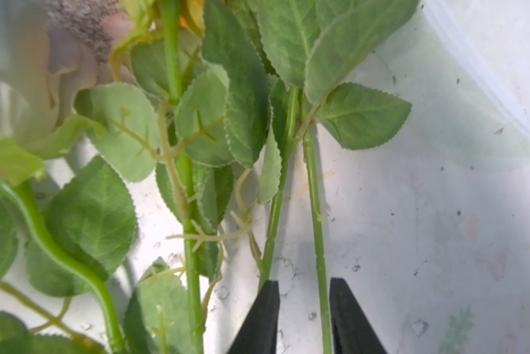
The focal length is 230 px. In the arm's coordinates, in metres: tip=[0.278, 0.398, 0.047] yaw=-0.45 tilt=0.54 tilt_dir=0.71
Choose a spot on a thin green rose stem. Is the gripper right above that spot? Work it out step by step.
Thin green rose stem: pixel (34, 219)
Where the gripper would land: (286, 259)
Offset right in the image ≈ -0.099 m
Offset up in the image ≈ 0.029 m
Image right, in the arm's axes = (cos(yaw), sin(yaw)) = (cos(-0.45), sin(-0.45)) = (0.900, -0.435)
Image up, in the arm's axes = (-sin(yaw), cos(yaw)) = (0.435, 0.900)
Move = offset right * image right + offset up * image up = -0.099 * (0.900, -0.435) + 0.029 * (0.435, 0.900) = (-0.076, 0.069) m
New position = tip + move = (0.278, 0.398) + (-0.076, 0.069) = (0.202, 0.467) m
Length of the move = sqrt((-0.076)^2 + 0.069^2) = 0.103 m
Lined up (within 0.02 m)? 0.103 >= 0.02, so no
